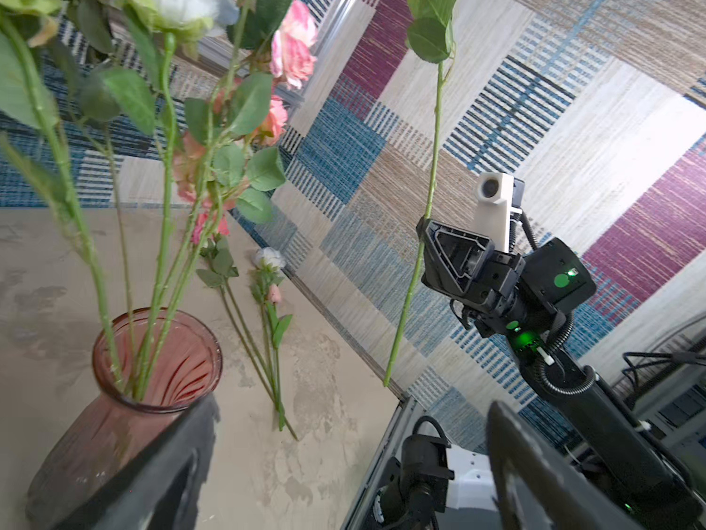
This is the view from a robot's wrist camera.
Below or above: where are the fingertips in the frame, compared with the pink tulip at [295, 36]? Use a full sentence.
In the frame, the fingertips are below the pink tulip at [295, 36].
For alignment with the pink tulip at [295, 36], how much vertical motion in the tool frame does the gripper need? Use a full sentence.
Measured in the wrist cam image, the pink tulip at [295, 36]'s vertical distance from the end effector's aim line is 108 millimeters up.
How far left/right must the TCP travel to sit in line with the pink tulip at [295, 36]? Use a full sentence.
The lateral move that lines the hand up with the pink tulip at [295, 36] is 40 millimeters to the left.
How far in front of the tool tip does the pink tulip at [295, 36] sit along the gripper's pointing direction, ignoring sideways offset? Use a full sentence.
Ignoring sideways offset, the pink tulip at [295, 36] is ahead of the fingertips along the gripper's axis by 223 millimeters.
